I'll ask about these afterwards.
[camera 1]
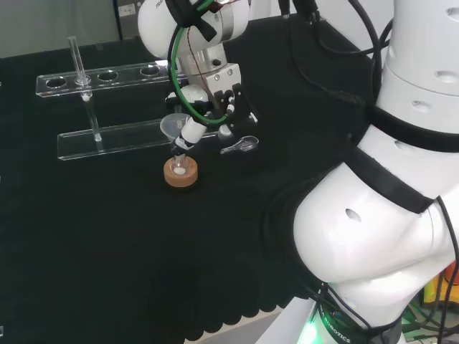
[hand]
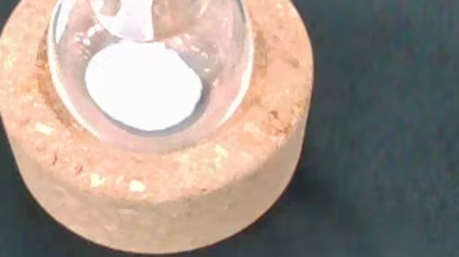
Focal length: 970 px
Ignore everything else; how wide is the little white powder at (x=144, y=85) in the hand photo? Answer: 2.8 centimetres
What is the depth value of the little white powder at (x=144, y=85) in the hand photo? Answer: 22.9 centimetres
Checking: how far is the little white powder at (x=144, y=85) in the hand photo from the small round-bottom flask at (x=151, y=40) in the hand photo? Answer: 1.2 centimetres
